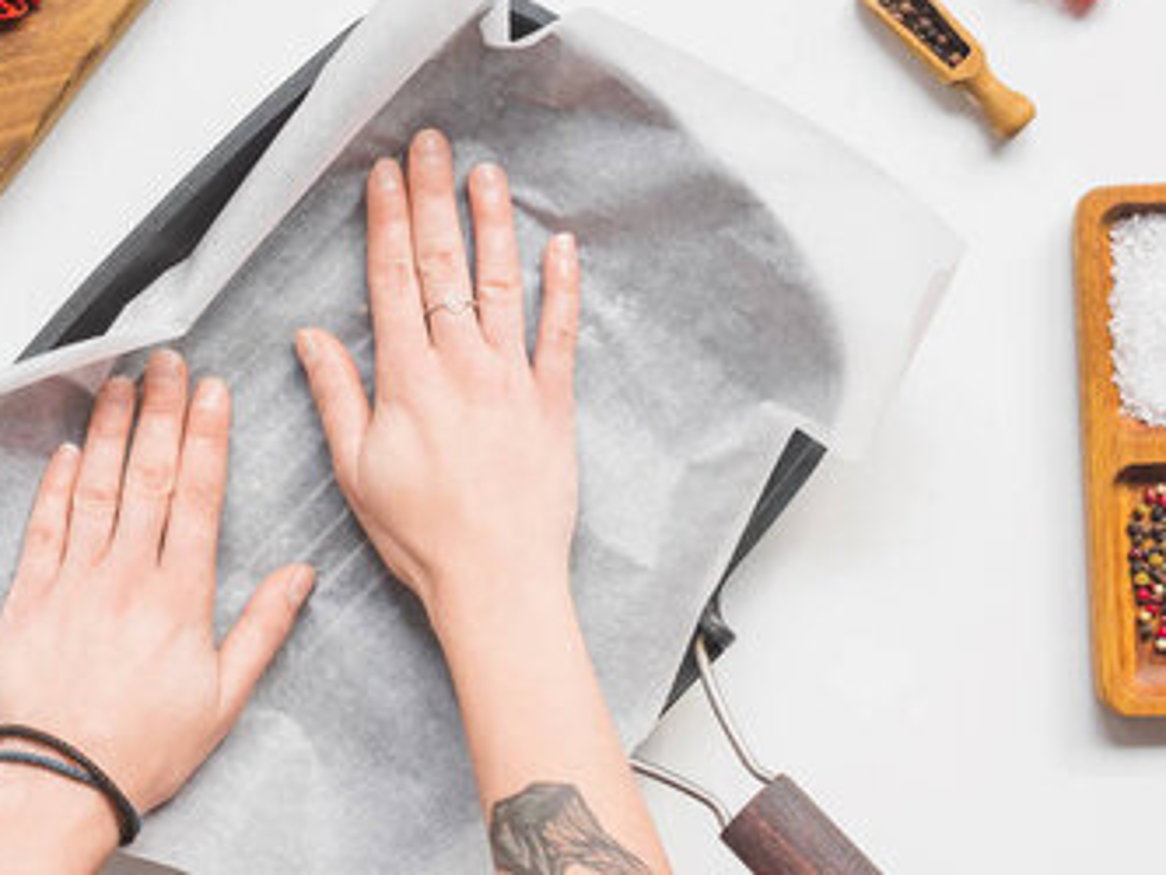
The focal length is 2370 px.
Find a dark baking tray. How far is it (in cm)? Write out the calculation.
Position in the image: (218, 190)
Edge pixels: (169, 197), (779, 512)
Apparent span = sqrt((779 - 169)^2 + (512 - 197)^2) = 687 px
Actual span ≈ 24.9 cm
Depth = focal length * actual span / apparent span = 2370 * 24.9 / 687 = 85.9 cm
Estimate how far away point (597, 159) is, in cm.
87.5
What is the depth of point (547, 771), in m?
0.804
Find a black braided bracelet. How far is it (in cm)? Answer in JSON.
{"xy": [57, 768], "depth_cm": 82.9}
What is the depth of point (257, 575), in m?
0.879
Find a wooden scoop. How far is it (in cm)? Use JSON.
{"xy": [943, 43], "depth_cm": 92.1}
